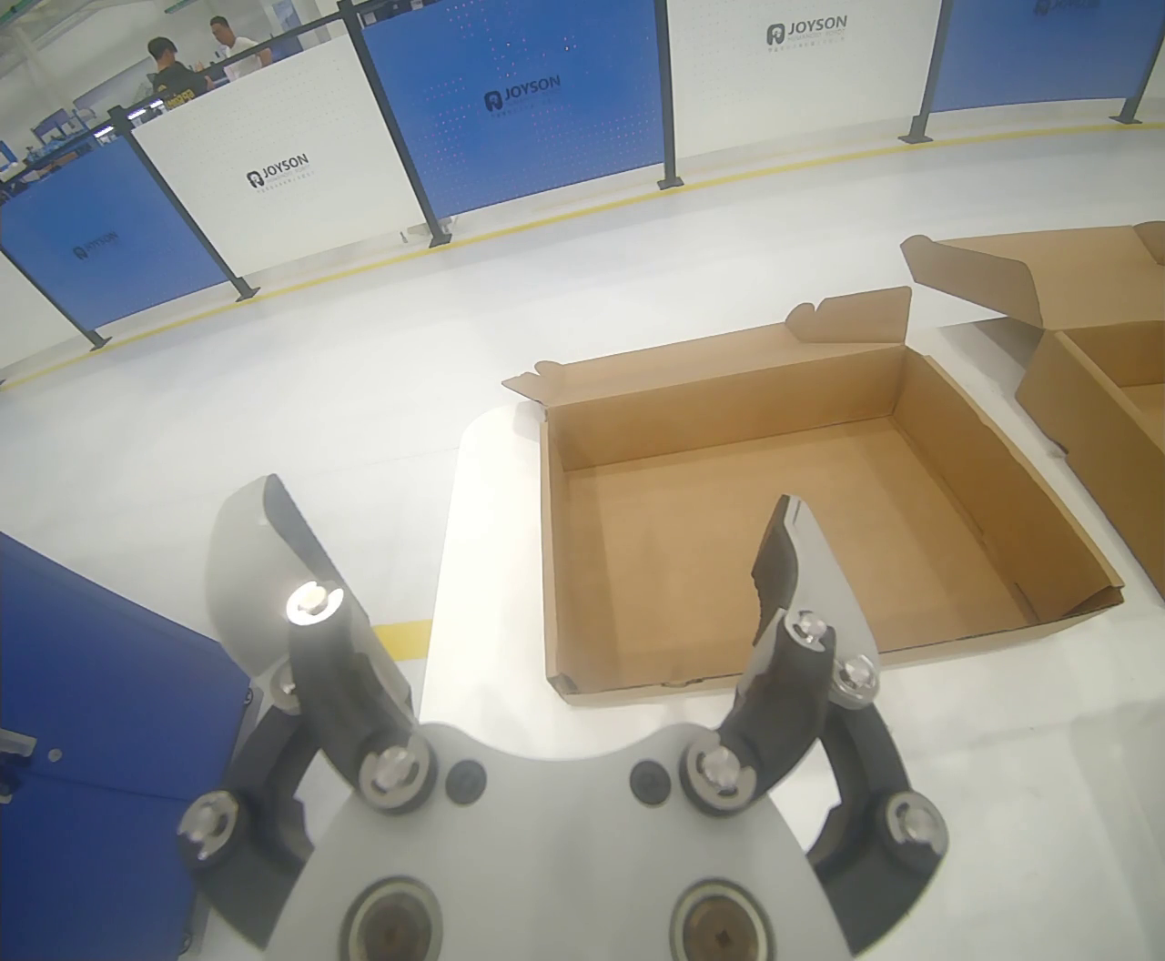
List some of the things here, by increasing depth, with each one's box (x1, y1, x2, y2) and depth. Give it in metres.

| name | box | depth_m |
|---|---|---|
| open cardboard box | [506, 288, 1121, 700] | 0.398 |
| black barrier post | [338, 0, 451, 248] | 1.912 |
| black barrier post | [109, 106, 259, 302] | 2.137 |
| white barrier panel | [668, 0, 940, 157] | 2.190 |
| blue barrier panel | [365, 0, 664, 217] | 2.273 |
| black barrier post | [898, 0, 955, 144] | 2.375 |
| white barrier panel | [136, 36, 423, 275] | 2.403 |
| black barrier post | [654, 0, 684, 190] | 2.598 |

